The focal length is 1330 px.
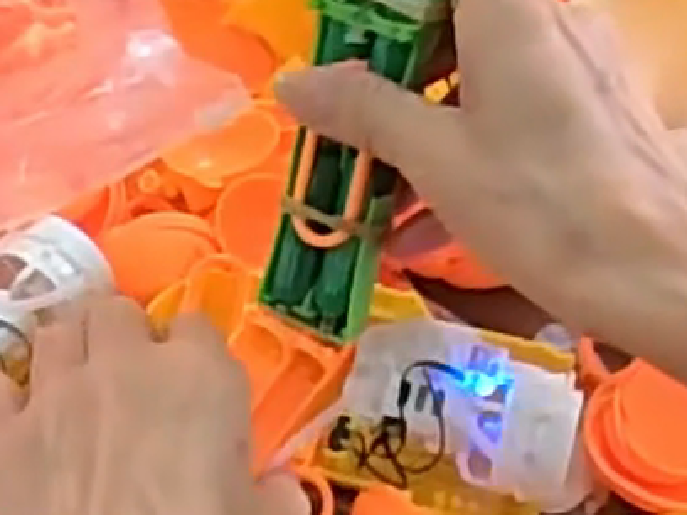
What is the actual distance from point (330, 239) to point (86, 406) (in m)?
0.096

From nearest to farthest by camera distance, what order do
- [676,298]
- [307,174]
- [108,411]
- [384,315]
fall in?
[676,298]
[108,411]
[307,174]
[384,315]

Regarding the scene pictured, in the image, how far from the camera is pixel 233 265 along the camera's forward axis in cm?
42.6

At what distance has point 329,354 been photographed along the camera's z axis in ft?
1.311

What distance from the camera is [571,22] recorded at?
0.322 m

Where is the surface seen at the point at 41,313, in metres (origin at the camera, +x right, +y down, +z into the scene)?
(-0.093, 0.017, 0.406)

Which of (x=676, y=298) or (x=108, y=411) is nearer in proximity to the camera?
(x=676, y=298)

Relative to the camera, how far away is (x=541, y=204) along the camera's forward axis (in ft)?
0.967

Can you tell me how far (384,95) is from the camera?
34.1cm

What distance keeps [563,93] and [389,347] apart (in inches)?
4.70

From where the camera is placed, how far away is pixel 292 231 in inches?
15.12

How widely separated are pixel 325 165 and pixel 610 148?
100mm

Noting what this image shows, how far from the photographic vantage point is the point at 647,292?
0.279 metres

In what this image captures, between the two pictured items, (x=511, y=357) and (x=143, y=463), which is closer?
(x=143, y=463)

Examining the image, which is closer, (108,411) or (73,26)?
(108,411)

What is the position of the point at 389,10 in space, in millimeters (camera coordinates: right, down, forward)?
(12, -65, 349)

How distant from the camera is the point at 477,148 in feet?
1.031

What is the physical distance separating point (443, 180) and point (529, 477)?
10.1cm

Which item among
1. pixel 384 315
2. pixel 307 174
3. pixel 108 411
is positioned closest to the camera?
pixel 108 411

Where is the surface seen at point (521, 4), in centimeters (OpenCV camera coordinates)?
(4.2, -6.0, 32.0)

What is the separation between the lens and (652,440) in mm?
395

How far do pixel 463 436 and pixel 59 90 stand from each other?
181 millimetres
